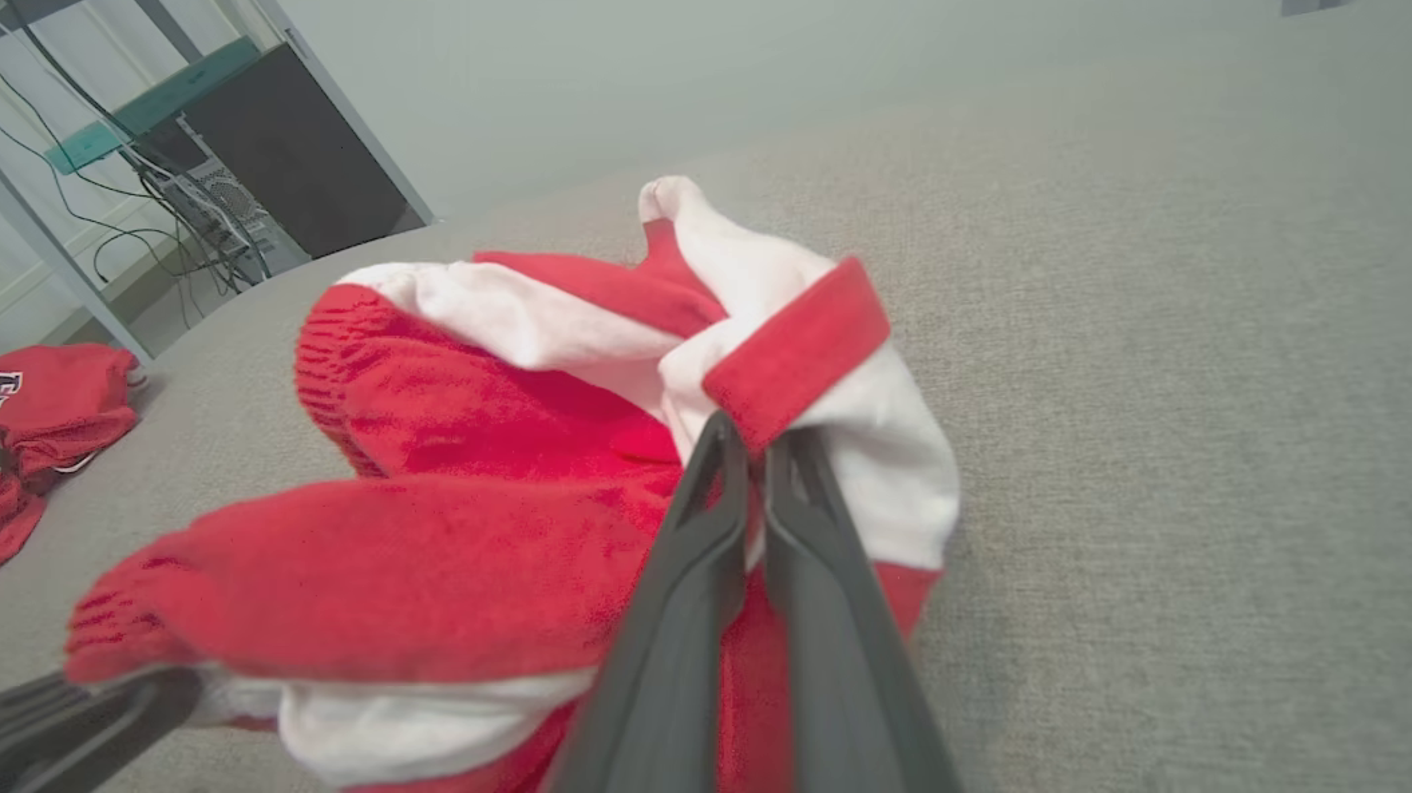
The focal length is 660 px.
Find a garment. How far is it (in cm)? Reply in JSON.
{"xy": [388, 603], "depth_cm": 8.4}
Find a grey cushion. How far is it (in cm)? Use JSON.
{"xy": [1226, 246], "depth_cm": 19.4}
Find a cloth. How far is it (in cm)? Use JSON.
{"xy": [14, 420], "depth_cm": 37.2}
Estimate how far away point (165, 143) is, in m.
1.165
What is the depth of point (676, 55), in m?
0.660
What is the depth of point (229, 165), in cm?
125.9
